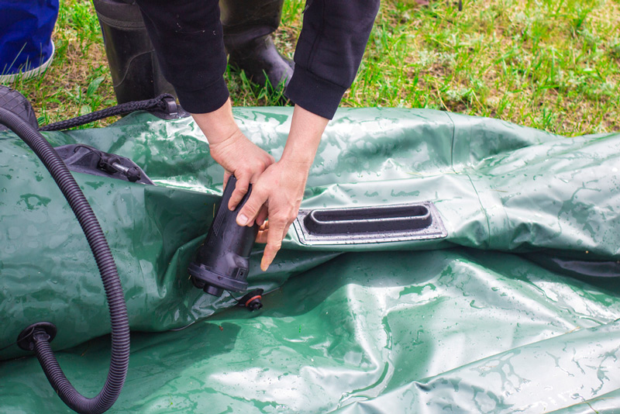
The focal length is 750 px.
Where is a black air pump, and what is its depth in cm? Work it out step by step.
Position in the image: (225, 250)
Edges: (215, 295), (234, 176)
Span in the image = √((234 − 215)² + (295 − 176)²) = 121 px
Physical span ≈ 18.1 cm
Distance from the camera = focal length × physical span / span in the image = 750 × 18.1 / 121 = 112.2 cm
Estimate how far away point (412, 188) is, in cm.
130.4
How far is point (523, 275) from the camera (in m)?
1.269
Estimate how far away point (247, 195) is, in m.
1.115
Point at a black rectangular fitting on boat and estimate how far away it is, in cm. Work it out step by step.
Position in the image: (370, 225)
Edges: (295, 228), (441, 222)
Span in the image = √((441 − 295)² + (228 − 222)²) = 146 px
Physical span ≈ 24.1 cm
Distance from the camera = focal length × physical span / span in the image = 750 × 24.1 / 146 = 123.8 cm
